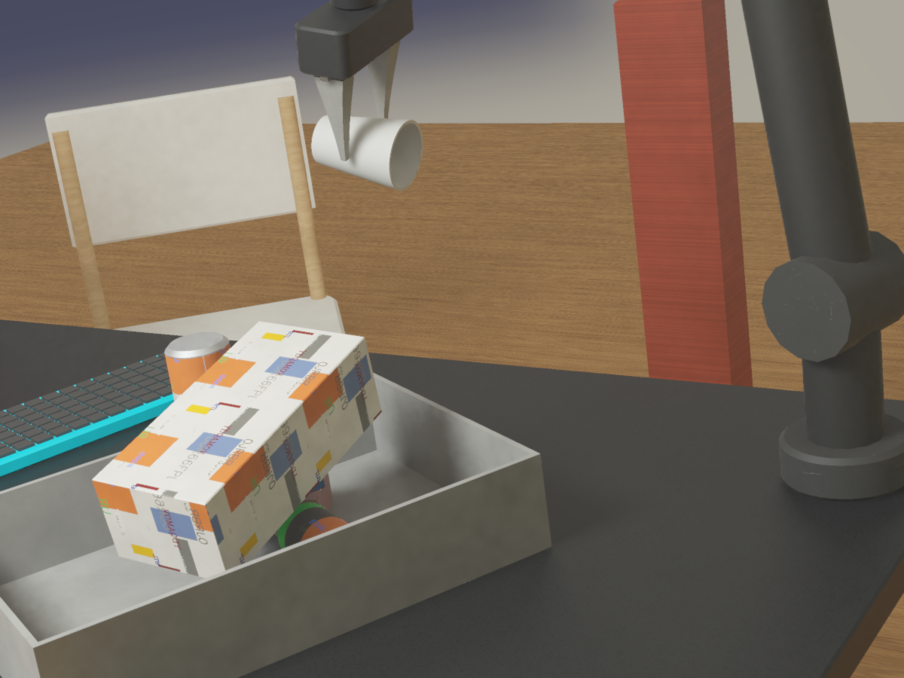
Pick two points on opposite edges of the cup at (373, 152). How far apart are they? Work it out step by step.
True size ≈ 10.5 cm
Opposite edges: (312, 149), (421, 155)
Apparent size = √((421 − 312)² + (155 − 149)²) = 109 px
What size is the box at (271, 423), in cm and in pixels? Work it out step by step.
True size ≈ 23.1 cm
Opposite edges: (130, 558), (363, 337)
Apparent size = √((363 − 130)² + (558 − 337)²) = 321 px
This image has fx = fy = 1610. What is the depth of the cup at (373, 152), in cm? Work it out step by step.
Distance from the camera = focal length × true size / apparent size = 1610 × 10.5 / 109 = 155.1 cm
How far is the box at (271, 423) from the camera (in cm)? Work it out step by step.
Distance from the camera = focal length × true size / apparent size = 1610 × 23.1 / 321 = 115.9 cm
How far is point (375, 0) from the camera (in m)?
1.45
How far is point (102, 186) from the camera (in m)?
2.72
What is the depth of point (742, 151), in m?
5.31
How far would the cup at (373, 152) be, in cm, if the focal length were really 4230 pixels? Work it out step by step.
Distance from the camera = focal length × true size / apparent size = 4230 × 10.5 / 109 = 407.5 cm
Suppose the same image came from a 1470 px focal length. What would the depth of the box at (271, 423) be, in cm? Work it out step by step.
Distance from the camera = focal length × true size / apparent size = 1470 × 23.1 / 321 = 105.8 cm
